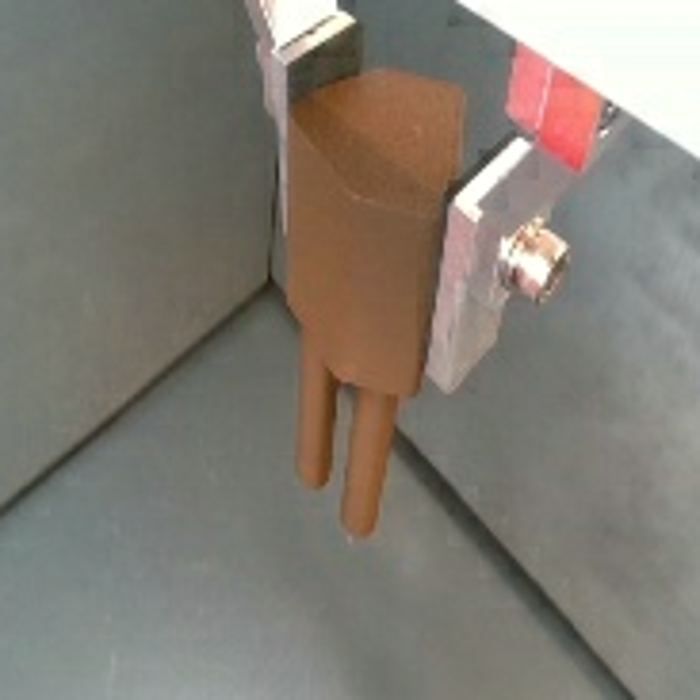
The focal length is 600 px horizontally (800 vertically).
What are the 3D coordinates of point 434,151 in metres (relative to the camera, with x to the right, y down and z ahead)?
(0.019, -0.033, 0.136)

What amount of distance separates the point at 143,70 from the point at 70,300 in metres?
0.103

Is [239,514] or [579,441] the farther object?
[239,514]

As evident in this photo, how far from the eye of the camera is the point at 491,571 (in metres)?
0.316

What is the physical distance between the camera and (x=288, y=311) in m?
0.389

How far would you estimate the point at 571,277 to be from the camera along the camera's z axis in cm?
30.3

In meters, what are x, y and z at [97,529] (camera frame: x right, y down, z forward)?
(-0.134, 0.072, 0.313)

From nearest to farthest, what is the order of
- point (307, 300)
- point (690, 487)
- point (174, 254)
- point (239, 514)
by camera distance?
point (307, 300)
point (690, 487)
point (239, 514)
point (174, 254)

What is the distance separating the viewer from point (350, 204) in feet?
0.415

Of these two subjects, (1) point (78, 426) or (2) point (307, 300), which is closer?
(2) point (307, 300)

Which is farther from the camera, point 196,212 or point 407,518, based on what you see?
point 196,212

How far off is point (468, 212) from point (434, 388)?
0.740 ft

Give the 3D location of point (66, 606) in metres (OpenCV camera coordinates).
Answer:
(-0.143, 0.097, 0.293)

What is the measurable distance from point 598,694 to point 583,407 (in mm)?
108

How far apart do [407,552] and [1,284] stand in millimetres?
234

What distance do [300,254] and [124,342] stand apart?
8.84 inches

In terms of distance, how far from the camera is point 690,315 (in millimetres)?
277

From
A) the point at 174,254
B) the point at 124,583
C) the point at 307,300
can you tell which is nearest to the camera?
the point at 307,300

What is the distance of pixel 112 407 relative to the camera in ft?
1.108

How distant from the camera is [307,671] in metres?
0.287

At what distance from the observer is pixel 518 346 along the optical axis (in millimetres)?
313

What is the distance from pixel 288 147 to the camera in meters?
0.141

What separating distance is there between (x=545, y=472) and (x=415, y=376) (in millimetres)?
188
